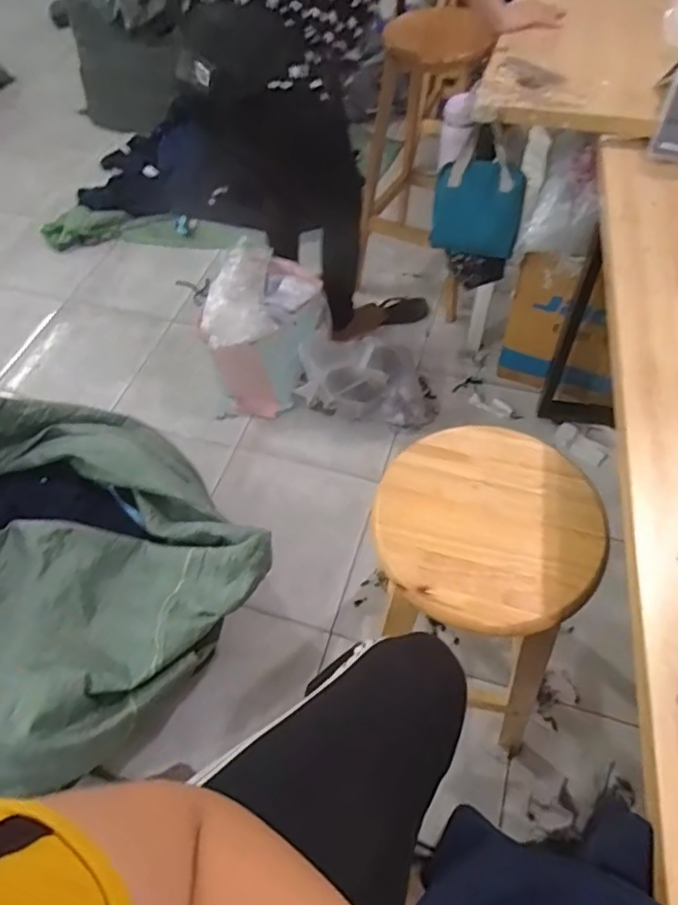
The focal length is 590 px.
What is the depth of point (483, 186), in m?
1.22
